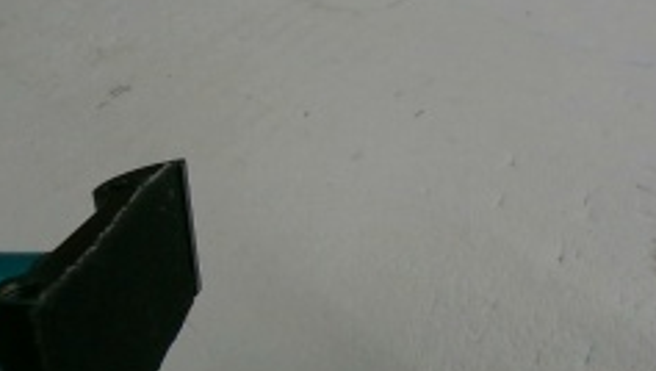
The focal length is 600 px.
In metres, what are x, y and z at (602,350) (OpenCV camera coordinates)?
(0.074, 0.045, 0.158)

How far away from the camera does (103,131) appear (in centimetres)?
24.0

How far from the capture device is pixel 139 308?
3.28 inches

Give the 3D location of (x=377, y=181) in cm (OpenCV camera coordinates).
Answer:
(1.8, -0.2, 20.8)

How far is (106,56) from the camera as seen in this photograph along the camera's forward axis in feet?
0.906

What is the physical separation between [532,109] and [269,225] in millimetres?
110

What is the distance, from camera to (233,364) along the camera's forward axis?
16.7cm

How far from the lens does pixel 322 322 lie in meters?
0.173

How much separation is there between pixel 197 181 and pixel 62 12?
15.3 cm

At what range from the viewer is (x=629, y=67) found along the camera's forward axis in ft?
0.781

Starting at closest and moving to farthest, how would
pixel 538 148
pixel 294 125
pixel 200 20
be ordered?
pixel 538 148 → pixel 294 125 → pixel 200 20

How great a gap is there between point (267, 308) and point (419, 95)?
108 millimetres

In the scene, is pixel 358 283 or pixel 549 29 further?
pixel 549 29

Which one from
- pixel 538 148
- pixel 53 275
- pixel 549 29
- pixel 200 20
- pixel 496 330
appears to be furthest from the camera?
pixel 200 20

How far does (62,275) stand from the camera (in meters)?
0.069

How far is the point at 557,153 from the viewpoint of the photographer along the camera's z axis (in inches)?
8.21

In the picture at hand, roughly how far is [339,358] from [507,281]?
55 mm

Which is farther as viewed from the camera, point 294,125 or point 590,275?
point 294,125

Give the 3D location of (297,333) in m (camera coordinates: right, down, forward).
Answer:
(-0.008, 0.041, 0.171)

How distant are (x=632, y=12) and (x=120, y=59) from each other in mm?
234

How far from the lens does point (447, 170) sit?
0.208 metres

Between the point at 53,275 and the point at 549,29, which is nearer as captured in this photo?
the point at 53,275

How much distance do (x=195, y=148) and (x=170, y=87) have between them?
1.66 inches
